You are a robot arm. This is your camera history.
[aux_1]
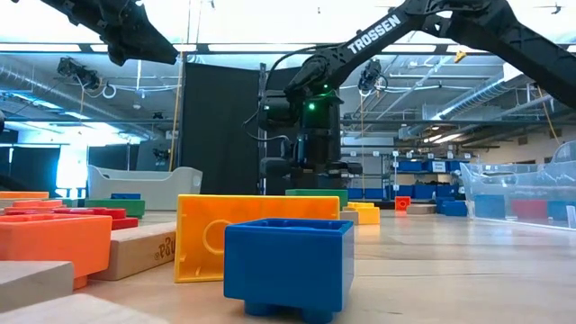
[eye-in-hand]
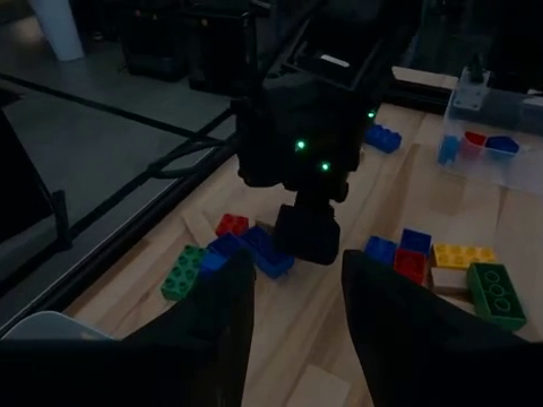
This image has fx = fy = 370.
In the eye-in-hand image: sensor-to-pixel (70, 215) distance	1740 millimeters
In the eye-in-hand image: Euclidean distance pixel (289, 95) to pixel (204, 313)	226 millimeters
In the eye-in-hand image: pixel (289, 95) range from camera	268 millimeters
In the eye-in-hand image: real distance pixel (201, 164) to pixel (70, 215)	1470 millimeters
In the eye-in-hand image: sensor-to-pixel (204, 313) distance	67 millimeters
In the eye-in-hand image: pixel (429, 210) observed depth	487 millimeters
